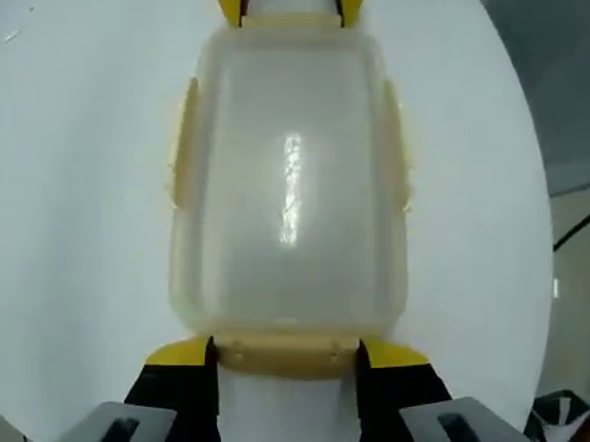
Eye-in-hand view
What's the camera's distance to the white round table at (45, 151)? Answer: Close to 0.149 m.
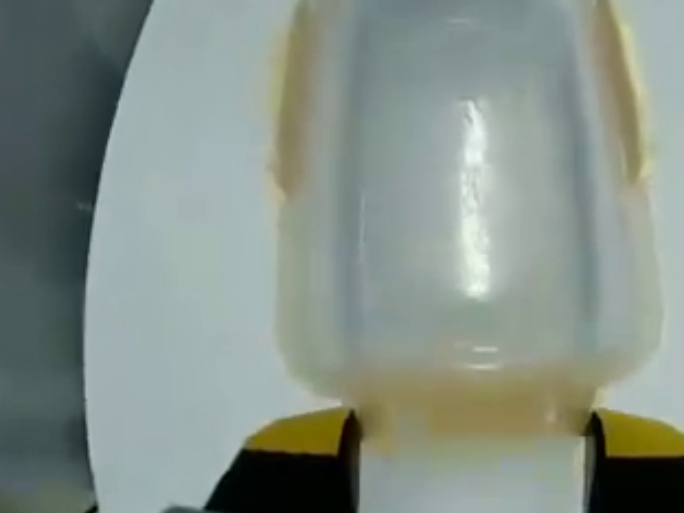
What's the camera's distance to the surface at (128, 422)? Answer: Close to 0.224 m.
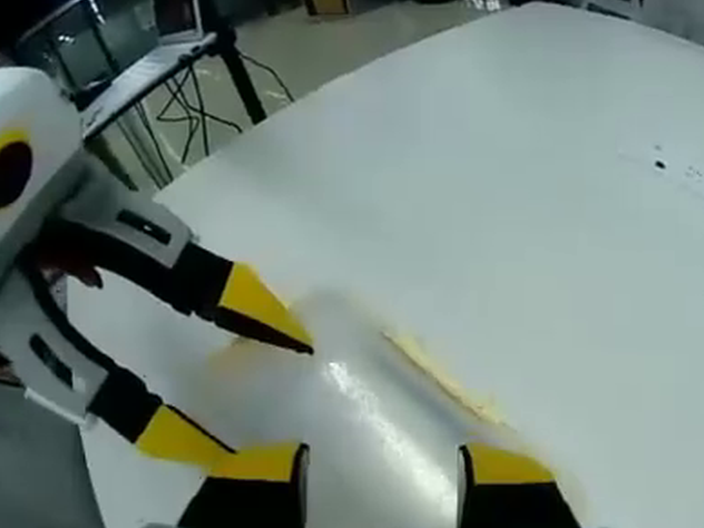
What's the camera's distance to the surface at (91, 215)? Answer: Close to 0.134 m.
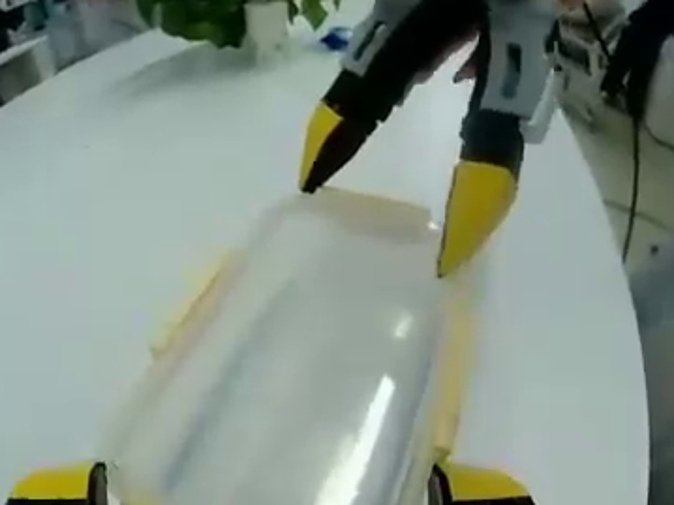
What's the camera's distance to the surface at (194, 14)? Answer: Close to 0.565 m.
